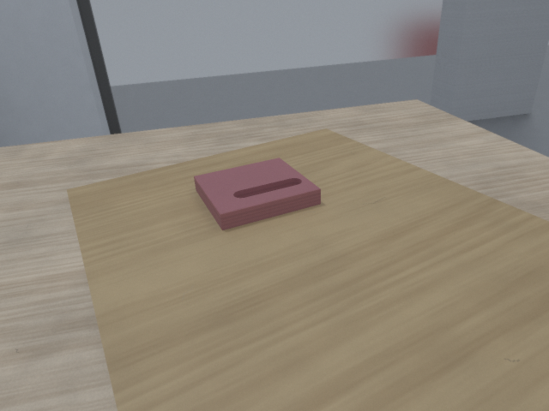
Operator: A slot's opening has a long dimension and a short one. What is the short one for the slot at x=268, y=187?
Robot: 1.2 cm
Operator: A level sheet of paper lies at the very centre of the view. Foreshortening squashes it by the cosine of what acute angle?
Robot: 62 deg
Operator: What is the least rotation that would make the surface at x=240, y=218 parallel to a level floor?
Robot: 90 deg
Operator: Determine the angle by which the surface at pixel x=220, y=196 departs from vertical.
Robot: 90 deg
